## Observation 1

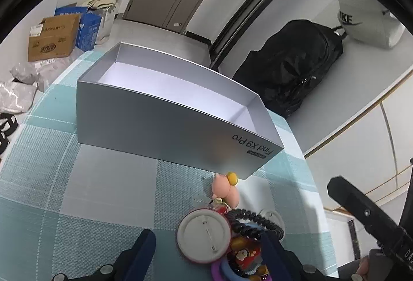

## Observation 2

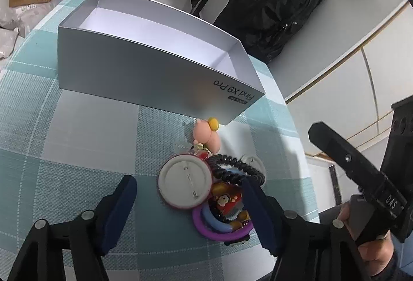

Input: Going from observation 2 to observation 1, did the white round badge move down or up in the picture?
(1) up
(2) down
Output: (2)
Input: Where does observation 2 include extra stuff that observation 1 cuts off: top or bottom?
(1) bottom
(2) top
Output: (1)
